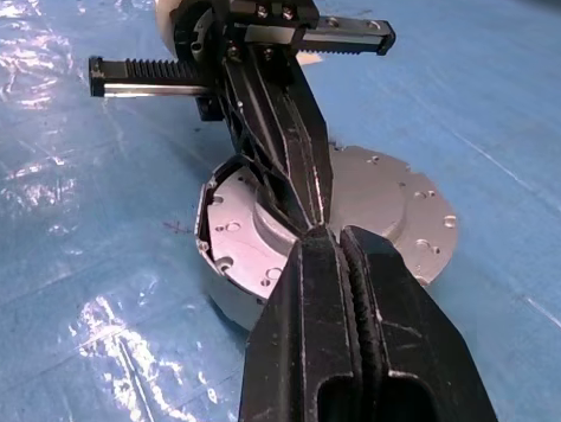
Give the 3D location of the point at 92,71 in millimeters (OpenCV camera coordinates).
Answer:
(-67, -49, 164)

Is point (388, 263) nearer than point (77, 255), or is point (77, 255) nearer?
point (388, 263)

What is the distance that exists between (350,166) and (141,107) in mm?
162

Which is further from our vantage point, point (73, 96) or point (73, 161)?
point (73, 96)

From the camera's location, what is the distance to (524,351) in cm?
18.6

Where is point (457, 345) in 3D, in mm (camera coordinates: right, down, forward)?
(25, 19, 67)

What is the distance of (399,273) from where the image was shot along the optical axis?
78 mm

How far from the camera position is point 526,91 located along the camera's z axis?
1.099 ft

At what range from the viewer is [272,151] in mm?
154

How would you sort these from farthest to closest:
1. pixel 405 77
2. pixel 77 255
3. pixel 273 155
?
pixel 405 77 → pixel 77 255 → pixel 273 155

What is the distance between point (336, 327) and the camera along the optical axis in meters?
0.067

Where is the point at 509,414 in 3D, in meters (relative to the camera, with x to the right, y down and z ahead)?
(0.083, 0.073, 0.170)

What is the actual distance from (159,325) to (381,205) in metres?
0.100

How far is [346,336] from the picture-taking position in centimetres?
6.6

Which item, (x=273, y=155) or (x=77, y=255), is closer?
(x=273, y=155)

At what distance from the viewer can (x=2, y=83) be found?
309mm

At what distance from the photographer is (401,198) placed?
180mm

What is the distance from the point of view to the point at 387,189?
0.600 ft

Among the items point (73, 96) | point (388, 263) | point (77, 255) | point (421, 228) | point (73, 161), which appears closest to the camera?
point (388, 263)

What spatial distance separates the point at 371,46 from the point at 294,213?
86 mm

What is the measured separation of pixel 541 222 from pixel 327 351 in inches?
8.46

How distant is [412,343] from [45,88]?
1.032ft
